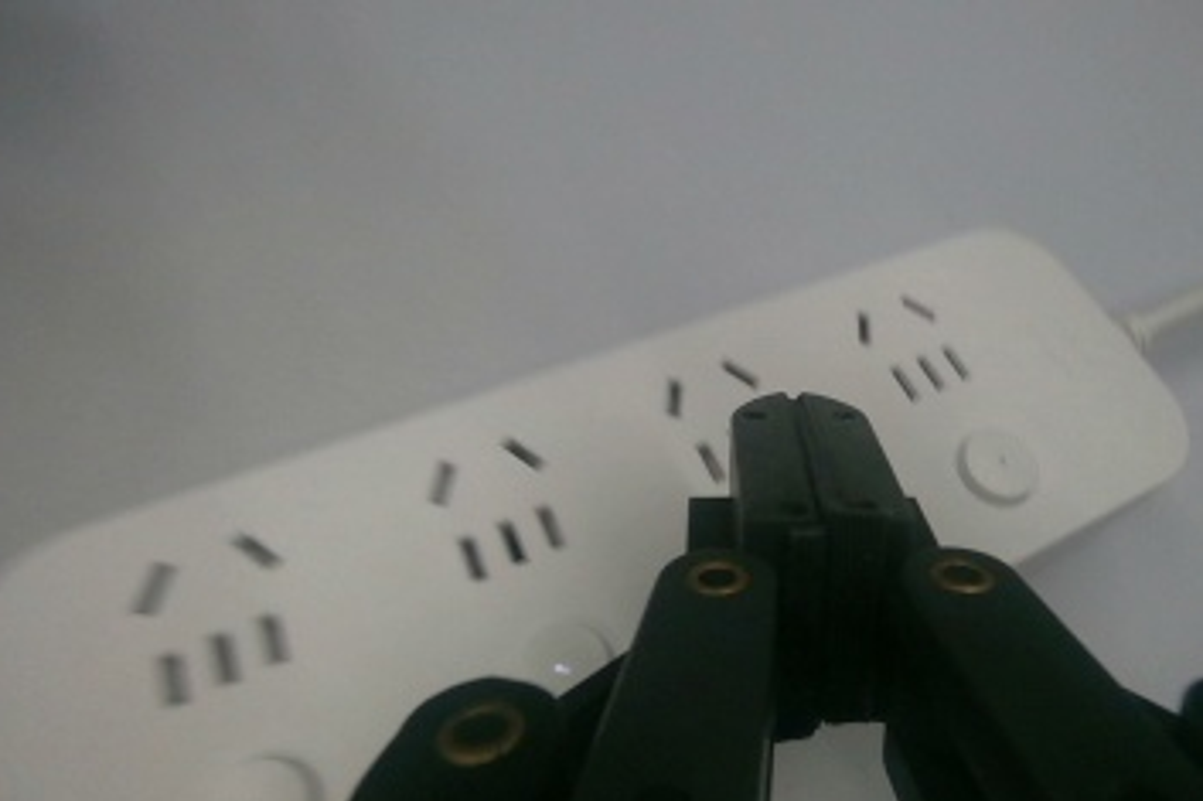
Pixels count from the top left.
Q1. the button at (996, 458), width
A1. Around 0.015 m, I'd say.

Q2. From where this photo was taken, how far away is the button at (996, 458)?
A2. Depth: 0.136 m.

